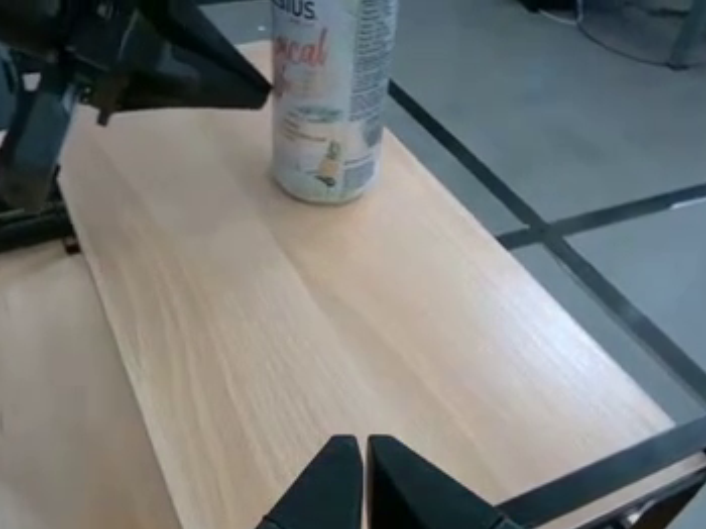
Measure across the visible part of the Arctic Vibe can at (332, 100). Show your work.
Real span ~ 5.4 cm
Edge pixels: (273, 100), (384, 100)
Apparent span = 384 - 273 = 111 px
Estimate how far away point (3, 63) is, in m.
1.439
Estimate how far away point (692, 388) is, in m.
1.600
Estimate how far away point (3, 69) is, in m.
1.441
